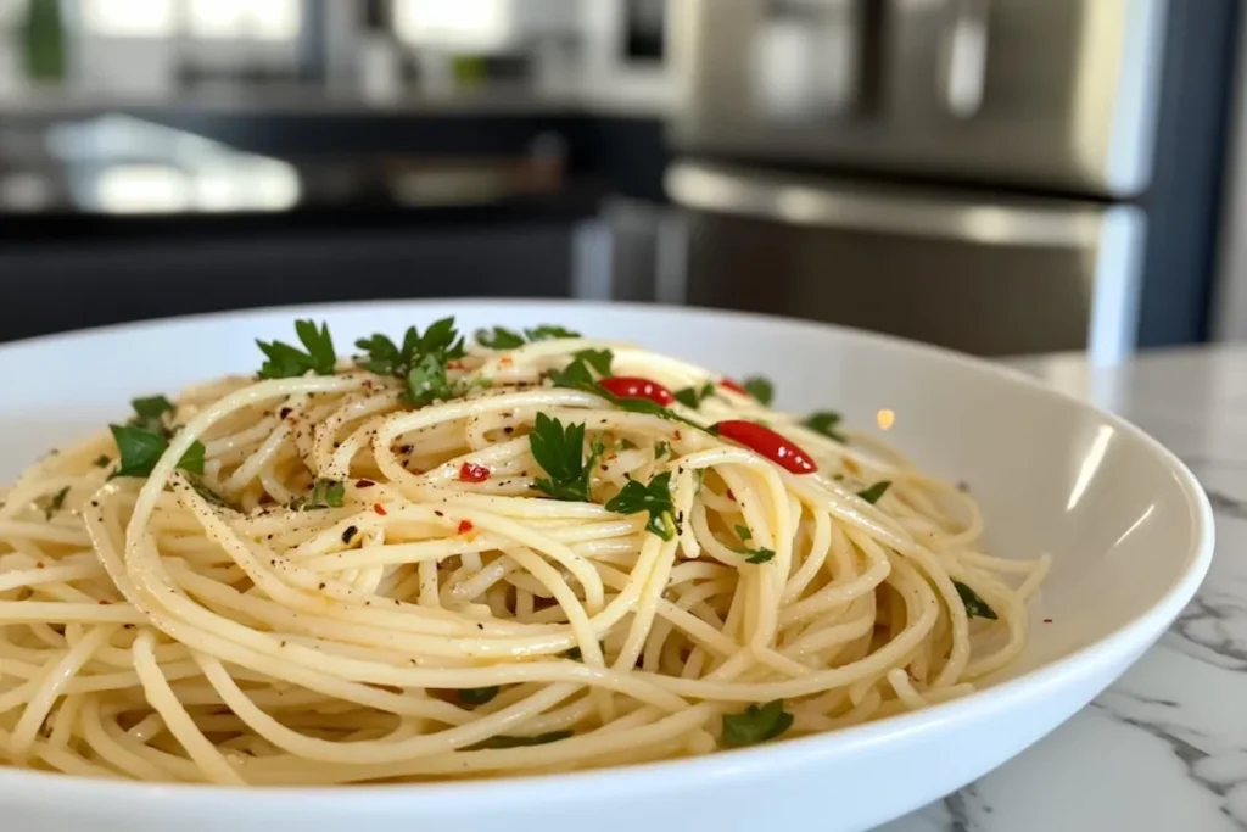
The distance between the lens and the refrigerator door handle located at (882, 210) is 3.0 m.
